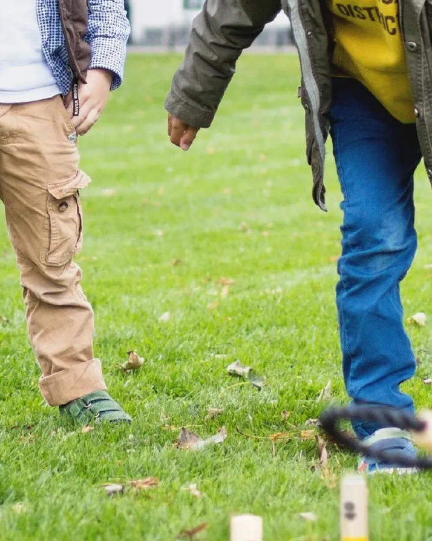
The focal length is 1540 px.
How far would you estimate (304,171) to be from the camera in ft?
35.9

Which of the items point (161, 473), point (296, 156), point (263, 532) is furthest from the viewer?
point (296, 156)

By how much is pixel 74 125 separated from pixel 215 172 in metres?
6.73

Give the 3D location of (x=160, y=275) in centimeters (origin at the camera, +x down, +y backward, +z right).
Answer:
(2, -681, -24)

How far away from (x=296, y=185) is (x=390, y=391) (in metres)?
6.25

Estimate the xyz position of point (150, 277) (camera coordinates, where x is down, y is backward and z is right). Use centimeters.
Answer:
(3, -676, -29)

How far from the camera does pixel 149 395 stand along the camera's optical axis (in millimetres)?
4713

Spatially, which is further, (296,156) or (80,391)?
(296,156)

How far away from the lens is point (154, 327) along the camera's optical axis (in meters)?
5.67

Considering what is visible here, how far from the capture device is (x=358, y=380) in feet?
13.2

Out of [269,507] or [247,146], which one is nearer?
[269,507]

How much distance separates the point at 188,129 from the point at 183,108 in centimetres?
7

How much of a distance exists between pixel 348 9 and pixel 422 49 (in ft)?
0.79

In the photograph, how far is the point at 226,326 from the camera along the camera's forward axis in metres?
5.65

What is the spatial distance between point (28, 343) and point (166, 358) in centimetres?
57

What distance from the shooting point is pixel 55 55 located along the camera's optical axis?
166 inches

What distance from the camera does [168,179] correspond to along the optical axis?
10.6 metres

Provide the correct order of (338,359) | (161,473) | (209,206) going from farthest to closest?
(209,206) > (338,359) > (161,473)

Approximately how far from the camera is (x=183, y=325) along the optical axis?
5.68 m

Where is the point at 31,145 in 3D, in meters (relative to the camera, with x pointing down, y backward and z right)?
(-0.34, -4.20, -0.50)

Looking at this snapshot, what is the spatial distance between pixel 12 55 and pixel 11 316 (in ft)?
6.36

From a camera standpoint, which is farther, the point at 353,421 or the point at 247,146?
the point at 247,146

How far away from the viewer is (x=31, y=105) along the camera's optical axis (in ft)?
13.8
